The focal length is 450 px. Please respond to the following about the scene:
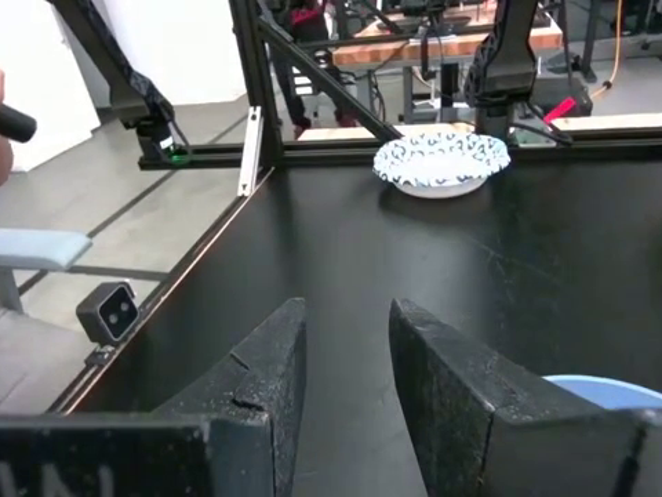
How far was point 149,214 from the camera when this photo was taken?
2.341m

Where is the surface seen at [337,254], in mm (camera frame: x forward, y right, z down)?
(514, 7, 7)

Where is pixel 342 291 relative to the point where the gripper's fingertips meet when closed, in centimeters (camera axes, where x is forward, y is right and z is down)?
(34.6, 0.5, 2.5)

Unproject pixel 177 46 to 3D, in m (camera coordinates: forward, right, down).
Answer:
(3.376, -1.174, -1.542)

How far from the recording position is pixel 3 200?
108.87 inches

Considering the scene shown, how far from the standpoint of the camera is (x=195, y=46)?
336.6 centimetres

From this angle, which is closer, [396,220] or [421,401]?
[421,401]

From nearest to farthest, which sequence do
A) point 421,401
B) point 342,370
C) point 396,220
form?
point 421,401 → point 342,370 → point 396,220

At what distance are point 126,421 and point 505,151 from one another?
648 millimetres

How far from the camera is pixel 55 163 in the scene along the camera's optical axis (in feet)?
10.734

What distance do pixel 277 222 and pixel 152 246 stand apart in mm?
1657

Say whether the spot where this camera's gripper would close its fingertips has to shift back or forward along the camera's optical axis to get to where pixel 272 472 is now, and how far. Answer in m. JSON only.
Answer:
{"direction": "back", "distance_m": 0.046}

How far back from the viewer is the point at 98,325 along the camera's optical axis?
389 mm

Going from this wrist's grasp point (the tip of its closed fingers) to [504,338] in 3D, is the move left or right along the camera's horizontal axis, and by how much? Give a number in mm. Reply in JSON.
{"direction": "right", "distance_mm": 137}

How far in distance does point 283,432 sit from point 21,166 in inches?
148.62

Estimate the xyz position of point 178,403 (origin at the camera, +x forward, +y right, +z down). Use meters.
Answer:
(0.060, -0.021, 0.021)

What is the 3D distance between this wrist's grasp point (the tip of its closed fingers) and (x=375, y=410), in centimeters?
24.6

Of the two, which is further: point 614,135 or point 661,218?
point 614,135

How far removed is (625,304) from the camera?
398mm

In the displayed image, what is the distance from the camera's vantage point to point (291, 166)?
755 millimetres

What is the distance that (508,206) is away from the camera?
0.565m

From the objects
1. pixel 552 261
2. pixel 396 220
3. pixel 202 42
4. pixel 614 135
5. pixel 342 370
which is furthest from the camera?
pixel 202 42

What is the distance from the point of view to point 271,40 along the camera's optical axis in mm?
677

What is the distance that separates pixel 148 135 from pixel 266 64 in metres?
0.259

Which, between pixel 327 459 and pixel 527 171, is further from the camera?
pixel 527 171

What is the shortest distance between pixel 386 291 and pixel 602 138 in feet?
1.522

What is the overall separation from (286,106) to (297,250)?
1.174 feet
